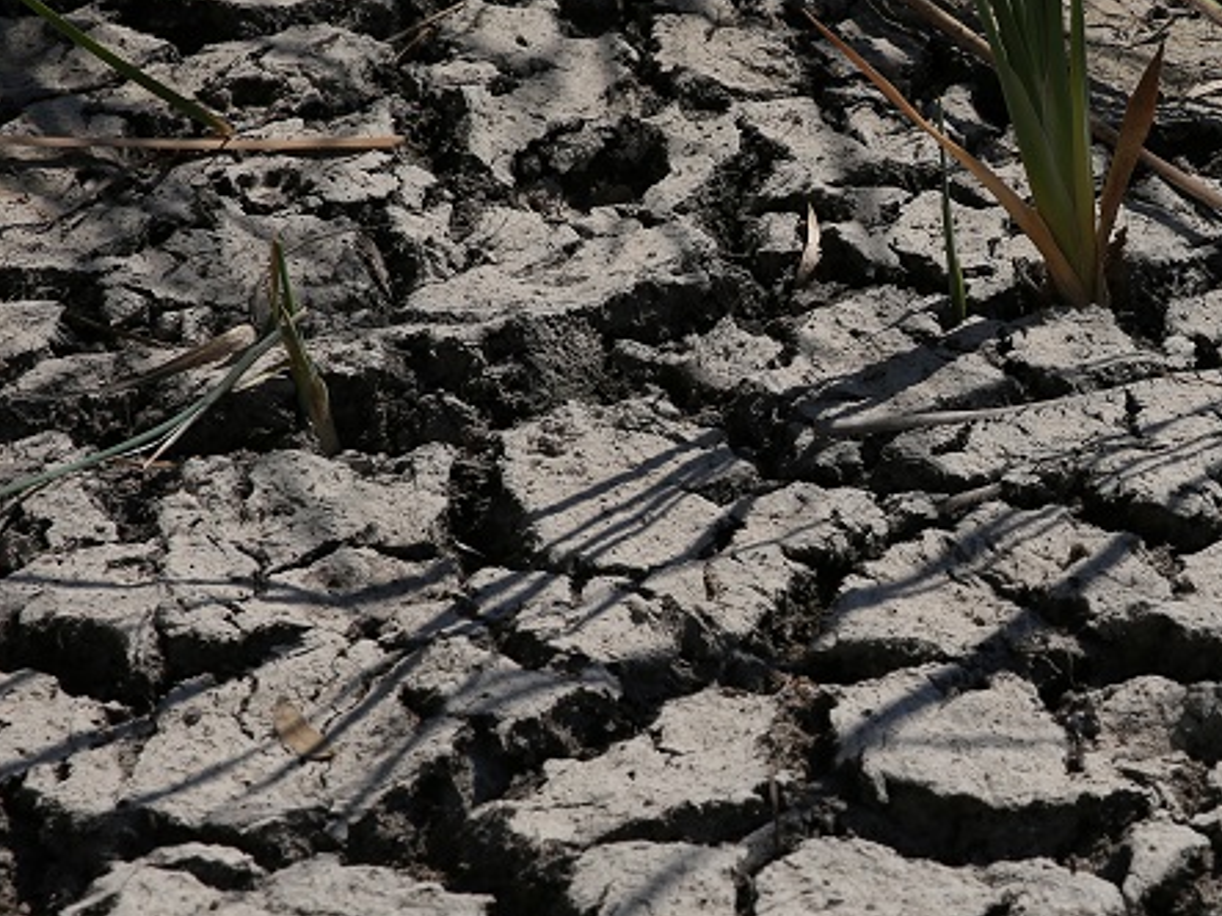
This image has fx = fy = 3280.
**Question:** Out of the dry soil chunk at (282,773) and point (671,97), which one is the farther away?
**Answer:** point (671,97)

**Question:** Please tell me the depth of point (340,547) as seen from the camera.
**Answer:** 103 centimeters

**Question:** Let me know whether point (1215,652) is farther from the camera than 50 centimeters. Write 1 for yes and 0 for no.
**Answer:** 1

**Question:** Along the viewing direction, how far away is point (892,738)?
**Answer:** 97 centimeters

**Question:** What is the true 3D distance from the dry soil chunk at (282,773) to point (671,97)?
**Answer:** 36 centimeters

